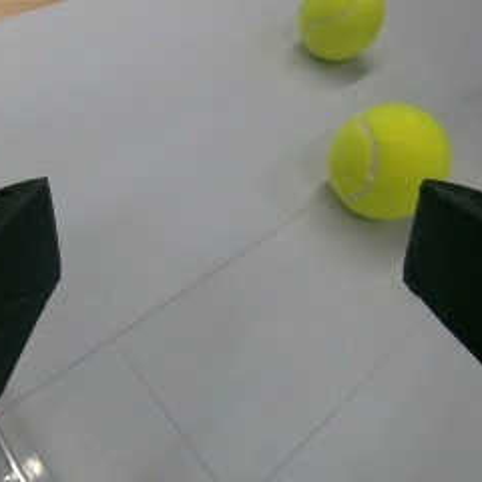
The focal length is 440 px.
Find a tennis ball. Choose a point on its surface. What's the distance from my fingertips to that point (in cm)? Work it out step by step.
Where the fingertips would meet: at (223, 222), depth: about 10.8 cm
Tennis ball: at (390, 151), depth: about 22.6 cm
Ahead = object depth - fingertip depth = 22.6 - 10.8 = 11.8 cm
Right of the fingertips: about 9.2 cm
Down from the fingertips: about -4.2 cm
Distance = sqrt(ahead^2 + right^2 + down^2) = sqrt(11.8^2 + 9.2^2 + (-4.2)^2) = 15.5 cm
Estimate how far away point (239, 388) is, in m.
0.20
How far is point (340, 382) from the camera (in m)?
0.21
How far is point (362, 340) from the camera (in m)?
0.22
